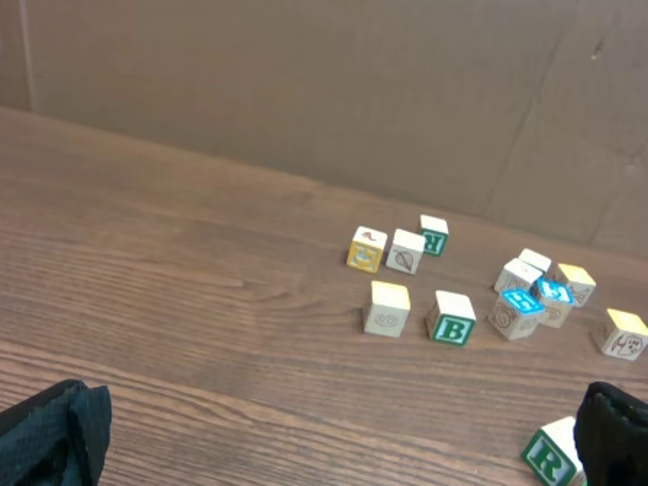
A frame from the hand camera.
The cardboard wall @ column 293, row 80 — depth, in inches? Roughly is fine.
Roughly 24 inches.
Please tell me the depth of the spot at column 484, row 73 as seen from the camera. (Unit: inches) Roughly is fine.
Roughly 22 inches.
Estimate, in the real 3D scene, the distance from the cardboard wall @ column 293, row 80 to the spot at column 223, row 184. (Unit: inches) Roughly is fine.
Roughly 6 inches.
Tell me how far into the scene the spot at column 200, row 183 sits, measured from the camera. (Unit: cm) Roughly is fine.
Roughly 55 centimetres.
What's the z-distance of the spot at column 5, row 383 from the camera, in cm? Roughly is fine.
Roughly 28 centimetres.
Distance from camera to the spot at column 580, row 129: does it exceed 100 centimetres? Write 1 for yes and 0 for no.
0
